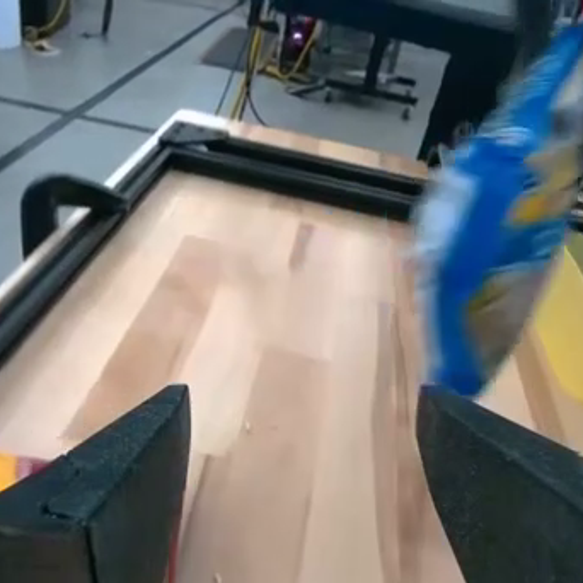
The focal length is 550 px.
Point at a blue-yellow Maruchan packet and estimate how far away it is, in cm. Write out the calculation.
Pixel: (502, 193)
Edge pixels: (444, 169), (567, 224)
Span in pixels = sqrt((567 - 444)^2 + (224 - 169)^2) = 135 px
Physical span ≈ 4.7 cm
Depth = focal length * physical span / span in pixels = 550 * 4.7 / 135 = 19.1 cm
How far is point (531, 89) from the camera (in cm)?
19.3
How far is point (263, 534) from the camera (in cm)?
25.8
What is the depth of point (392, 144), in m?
3.11
